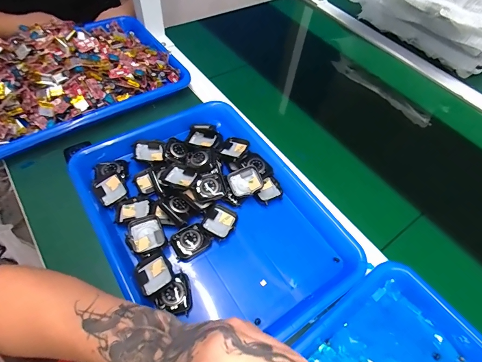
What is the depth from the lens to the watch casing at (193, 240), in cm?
36.1
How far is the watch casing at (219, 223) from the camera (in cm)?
37.6
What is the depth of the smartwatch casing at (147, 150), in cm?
42.7
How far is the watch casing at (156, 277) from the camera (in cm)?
33.0
